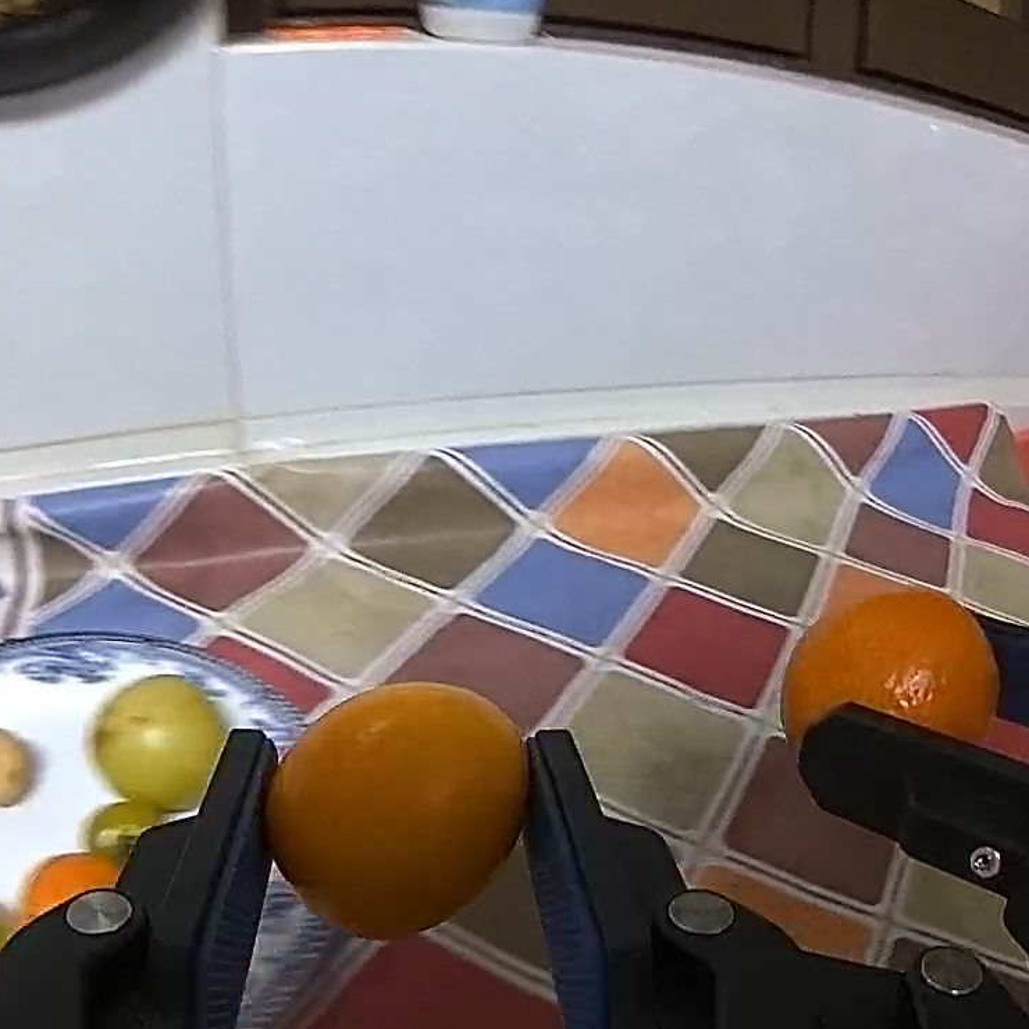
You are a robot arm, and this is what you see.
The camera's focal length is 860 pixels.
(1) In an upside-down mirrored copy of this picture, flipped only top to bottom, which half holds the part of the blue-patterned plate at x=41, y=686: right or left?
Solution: left
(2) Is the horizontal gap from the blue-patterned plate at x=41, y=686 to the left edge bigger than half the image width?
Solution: no
